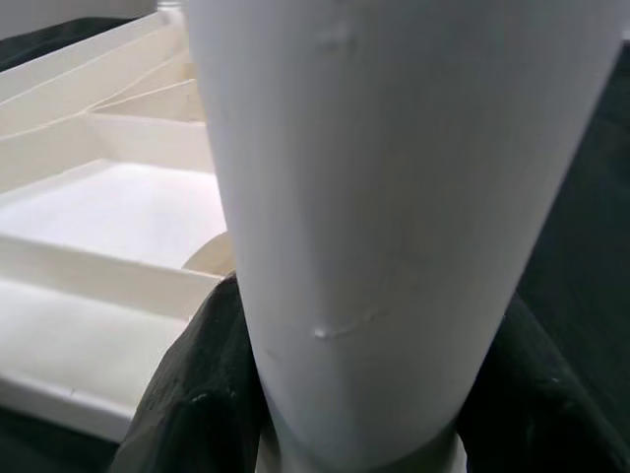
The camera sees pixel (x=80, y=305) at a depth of 177 millimeters.
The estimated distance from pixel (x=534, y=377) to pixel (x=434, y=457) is 20 millimeters.
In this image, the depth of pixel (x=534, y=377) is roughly 56 millimeters.
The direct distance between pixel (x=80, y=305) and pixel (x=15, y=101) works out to 202 millimeters.
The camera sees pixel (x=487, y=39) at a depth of 38 millimeters.
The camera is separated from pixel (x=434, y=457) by 62 millimeters.
